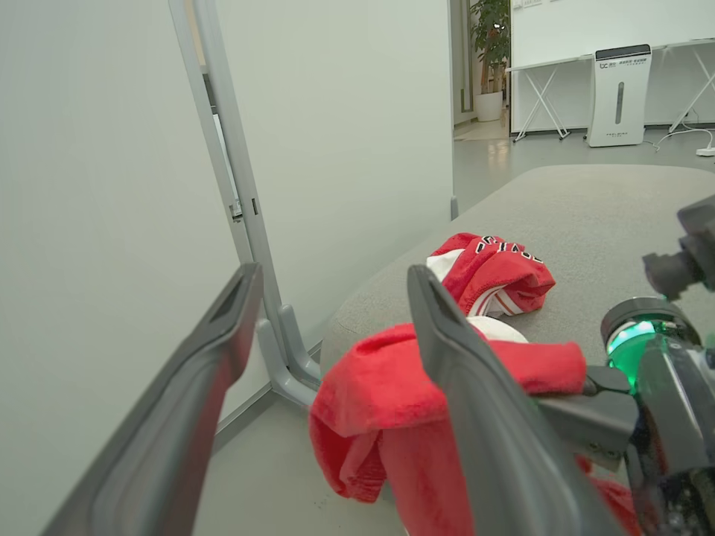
Input: Is the surface at (215, 150) nearer to the camera than the surface at (109, 20), or the other way round?
1) the surface at (109, 20) 2) the surface at (215, 150)
Output: 1
Input: I want to know how far the surface at (175, 172) is from the camera.
1) 2993mm 2) 582mm 3) 1734mm 4) 1005mm
Output: 2
Input: Distance of the surface at (366, 266) from the lens?
1) 573mm 2) 1059mm 3) 168mm 4) 310mm
Output: 2
Input: Does the surface at (242, 484) lie farther from the camera than the surface at (658, 36)?
1) No 2) Yes
Output: 1
Input: depth from camera for the surface at (150, 50)
1) 235mm 2) 348mm 3) 763mm 4) 515mm
Output: 4
Input: The surface at (150, 50) to the surface at (242, 484), how far?
1) 772mm 2) 1172mm
Output: 1
